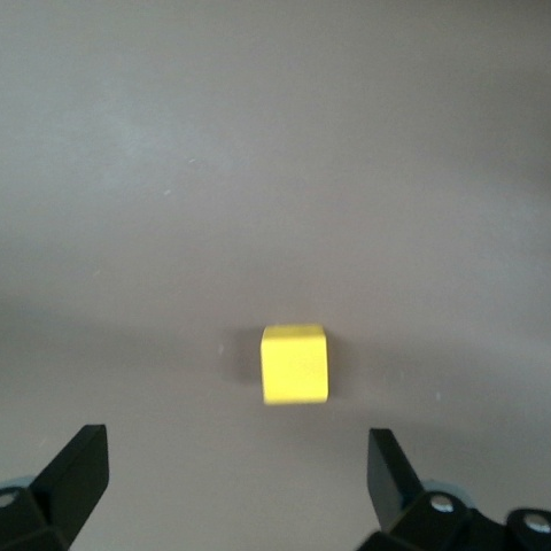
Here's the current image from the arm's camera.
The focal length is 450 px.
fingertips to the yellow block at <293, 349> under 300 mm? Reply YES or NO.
YES.
